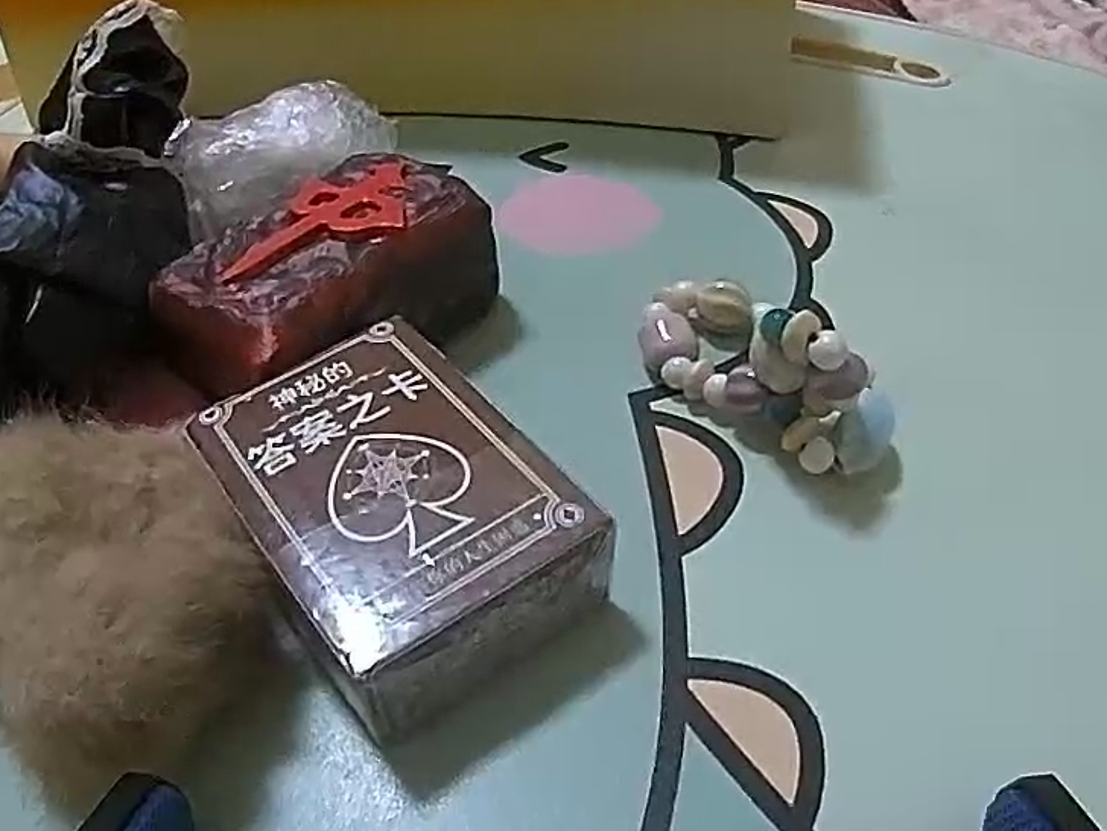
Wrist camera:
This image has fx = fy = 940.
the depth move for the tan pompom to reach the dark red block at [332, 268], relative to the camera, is farther
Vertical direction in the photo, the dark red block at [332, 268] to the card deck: down.
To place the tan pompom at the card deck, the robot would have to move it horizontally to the right in the image.
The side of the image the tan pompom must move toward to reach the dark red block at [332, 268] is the right.
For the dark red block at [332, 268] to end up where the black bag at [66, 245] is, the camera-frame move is 4.9 cm to the left, 0.7 cm up and 0.5 cm back.
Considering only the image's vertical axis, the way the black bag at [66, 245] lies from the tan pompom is up.
